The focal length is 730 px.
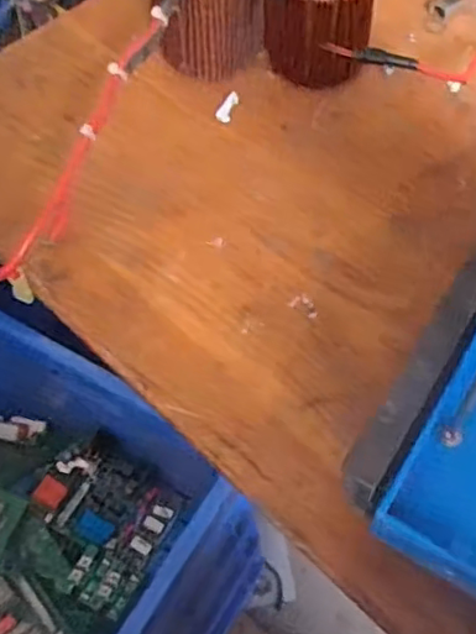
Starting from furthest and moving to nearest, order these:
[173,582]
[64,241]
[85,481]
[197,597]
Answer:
[85,481]
[197,597]
[173,582]
[64,241]

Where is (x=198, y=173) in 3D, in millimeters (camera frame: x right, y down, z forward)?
(-23, -86, 443)

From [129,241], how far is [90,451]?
0.53 meters

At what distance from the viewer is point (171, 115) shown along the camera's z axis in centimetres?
46.4

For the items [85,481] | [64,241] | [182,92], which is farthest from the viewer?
[85,481]

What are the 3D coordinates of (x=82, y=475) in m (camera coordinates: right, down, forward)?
(-0.186, 0.190, 0.885)

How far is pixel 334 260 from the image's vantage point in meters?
0.41

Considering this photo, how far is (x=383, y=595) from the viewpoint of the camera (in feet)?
1.06

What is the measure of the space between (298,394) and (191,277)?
0.304 feet

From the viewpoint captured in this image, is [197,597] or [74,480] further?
[74,480]

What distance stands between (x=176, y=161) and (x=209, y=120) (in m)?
0.04

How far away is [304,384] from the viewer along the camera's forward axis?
371mm

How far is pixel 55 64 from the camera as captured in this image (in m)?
0.48

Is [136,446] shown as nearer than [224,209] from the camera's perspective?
No

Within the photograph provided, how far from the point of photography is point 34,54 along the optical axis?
0.48 metres

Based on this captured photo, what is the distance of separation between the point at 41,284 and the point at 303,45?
205 mm

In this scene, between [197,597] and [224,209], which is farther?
[197,597]

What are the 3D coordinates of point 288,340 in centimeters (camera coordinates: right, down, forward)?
(2.7, 1.2, 38.5)

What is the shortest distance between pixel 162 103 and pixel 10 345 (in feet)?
1.93

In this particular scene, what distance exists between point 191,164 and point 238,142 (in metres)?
0.03

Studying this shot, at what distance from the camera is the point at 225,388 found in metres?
0.37

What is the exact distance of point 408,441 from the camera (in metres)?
0.26

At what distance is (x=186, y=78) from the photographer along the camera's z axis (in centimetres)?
47.8
